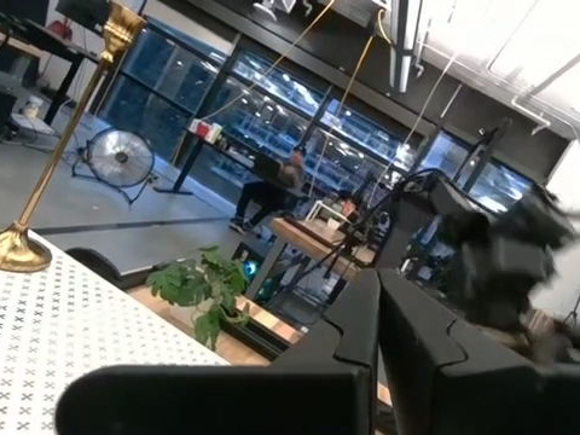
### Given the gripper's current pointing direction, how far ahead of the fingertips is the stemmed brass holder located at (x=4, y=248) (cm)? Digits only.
22.0

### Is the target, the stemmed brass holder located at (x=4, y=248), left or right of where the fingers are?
left

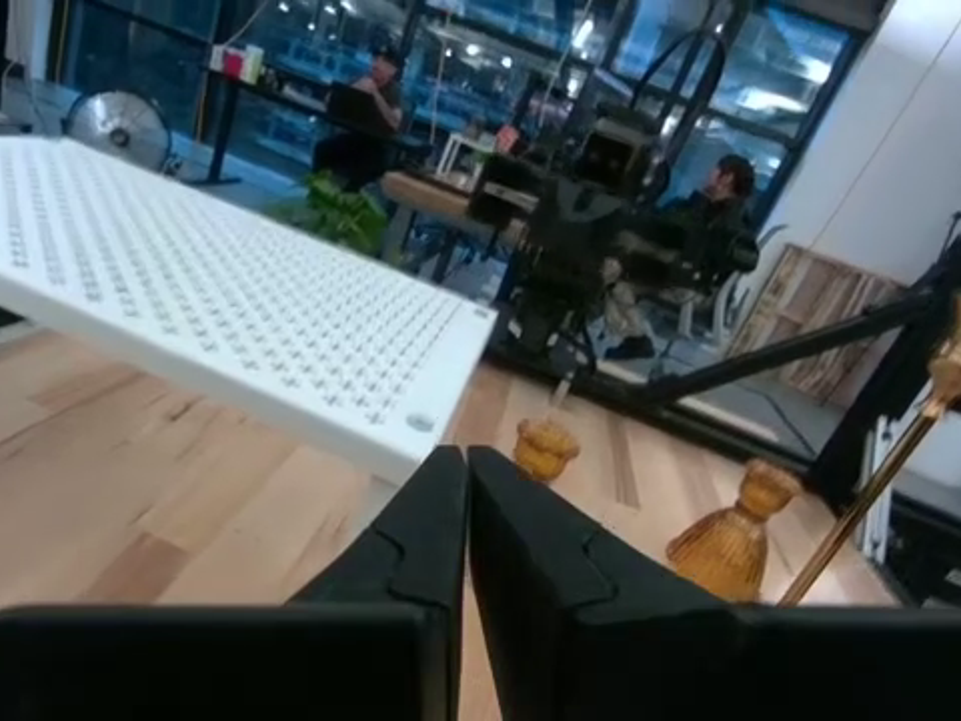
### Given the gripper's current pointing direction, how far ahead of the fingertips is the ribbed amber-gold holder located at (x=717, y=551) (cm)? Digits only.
28.5

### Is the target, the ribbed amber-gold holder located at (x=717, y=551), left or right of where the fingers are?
right

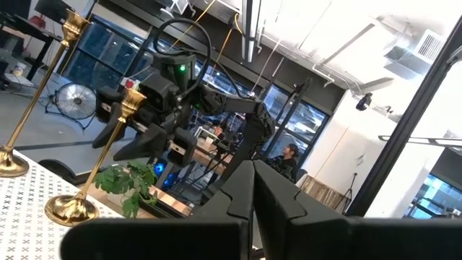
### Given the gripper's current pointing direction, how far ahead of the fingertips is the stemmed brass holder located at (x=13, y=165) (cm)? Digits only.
20.7

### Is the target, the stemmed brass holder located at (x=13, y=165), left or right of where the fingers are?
left

